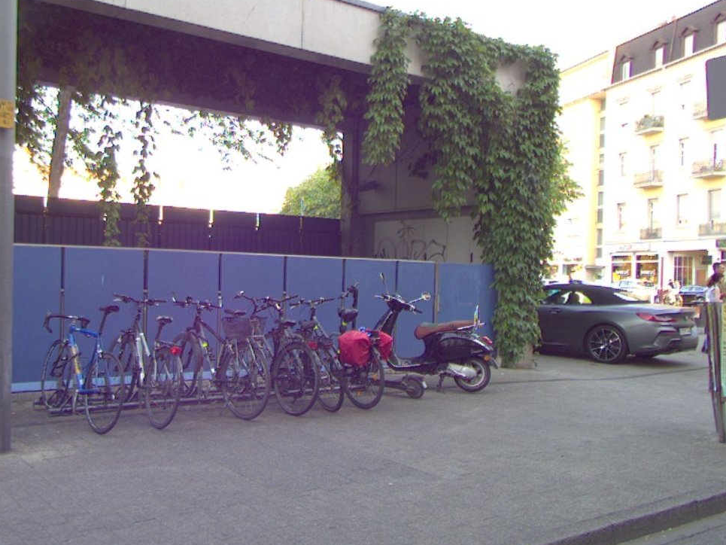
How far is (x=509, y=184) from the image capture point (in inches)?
492

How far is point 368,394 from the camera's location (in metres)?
8.06

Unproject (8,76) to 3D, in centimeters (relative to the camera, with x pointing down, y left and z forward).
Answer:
(-144, 266, 524)

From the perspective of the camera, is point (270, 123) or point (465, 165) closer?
point (465, 165)

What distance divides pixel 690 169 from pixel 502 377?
50.8 meters

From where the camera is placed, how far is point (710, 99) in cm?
807

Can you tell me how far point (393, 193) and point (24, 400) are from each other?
869cm

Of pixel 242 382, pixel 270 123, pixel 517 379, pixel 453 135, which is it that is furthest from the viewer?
pixel 270 123

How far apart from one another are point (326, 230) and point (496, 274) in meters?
3.98

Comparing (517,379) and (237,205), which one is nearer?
(517,379)

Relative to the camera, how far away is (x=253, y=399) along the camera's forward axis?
7.00 metres

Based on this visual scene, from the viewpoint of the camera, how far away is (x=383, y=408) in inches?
308

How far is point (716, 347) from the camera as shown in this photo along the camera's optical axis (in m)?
7.66

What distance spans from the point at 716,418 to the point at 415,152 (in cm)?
684

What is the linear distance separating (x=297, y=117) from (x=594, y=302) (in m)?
6.40

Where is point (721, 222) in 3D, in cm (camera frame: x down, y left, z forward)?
(-321, -2355, 5495)

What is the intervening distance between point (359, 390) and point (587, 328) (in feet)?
25.8

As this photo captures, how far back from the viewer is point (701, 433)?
25.0 feet

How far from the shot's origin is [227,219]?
1339cm

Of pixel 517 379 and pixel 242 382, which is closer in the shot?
pixel 242 382

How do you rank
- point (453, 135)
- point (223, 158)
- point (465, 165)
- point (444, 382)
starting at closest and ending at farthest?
1. point (444, 382)
2. point (453, 135)
3. point (465, 165)
4. point (223, 158)

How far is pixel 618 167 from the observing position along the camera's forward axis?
65423 millimetres

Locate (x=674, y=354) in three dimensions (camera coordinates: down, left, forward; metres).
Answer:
(1.48, -5.72, 15.22)
